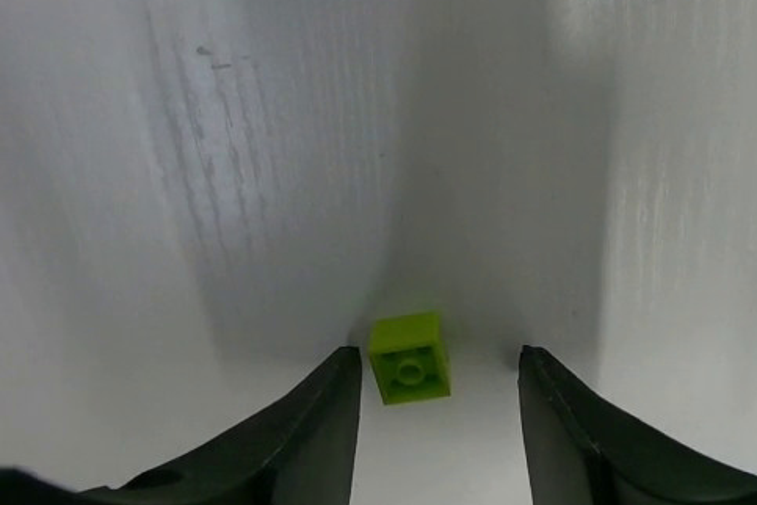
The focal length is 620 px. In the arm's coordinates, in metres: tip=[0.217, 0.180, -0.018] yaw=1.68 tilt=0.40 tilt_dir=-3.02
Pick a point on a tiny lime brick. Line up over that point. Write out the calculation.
Tiny lime brick: pixel (409, 359)
Spot straight below the gripper: (438, 362)
Error right in the image ≈ -0.006 m
Error up in the image ≈ 0.006 m
Image right, in the arm's axes = (cos(yaw), sin(yaw)) = (cos(1.68), sin(1.68)) = (-0.109, 0.994)
Image up, in the arm's axes = (-sin(yaw), cos(yaw)) = (-0.994, -0.109)
Move = error right · image right + error up · image up = -0.006 · (-0.109, 0.994) + 0.006 · (-0.994, -0.109) = (-0.005, -0.007) m
New position = tip + move = (0.217, 0.180) + (-0.005, -0.007) = (0.212, 0.173) m
Length of the move = √((-0.005)² + (-0.007)²) = 0.009 m
Already lined up (within 0.02 m)? 0.009 < 0.02, so yes
